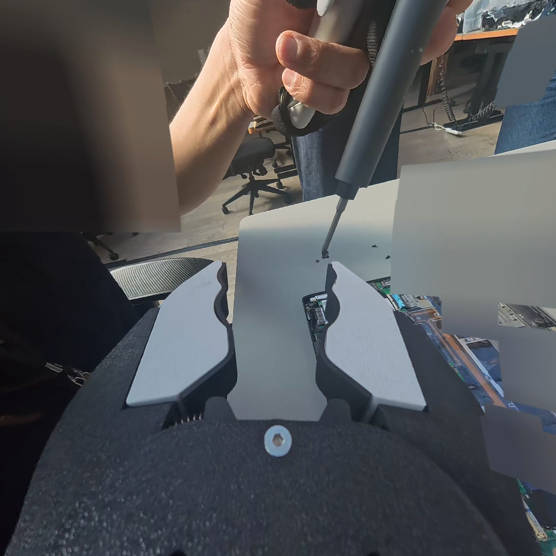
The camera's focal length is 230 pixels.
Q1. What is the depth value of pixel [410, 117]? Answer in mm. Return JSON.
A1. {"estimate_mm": 3145}

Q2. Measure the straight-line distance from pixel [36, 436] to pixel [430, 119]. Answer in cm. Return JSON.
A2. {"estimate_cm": 402}

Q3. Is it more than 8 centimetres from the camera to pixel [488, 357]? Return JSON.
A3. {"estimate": true}

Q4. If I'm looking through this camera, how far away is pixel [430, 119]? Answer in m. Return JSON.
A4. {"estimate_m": 2.90}

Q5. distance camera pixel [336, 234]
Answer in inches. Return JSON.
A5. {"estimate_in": 15}

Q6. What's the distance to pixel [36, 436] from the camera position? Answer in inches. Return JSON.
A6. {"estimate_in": 7}

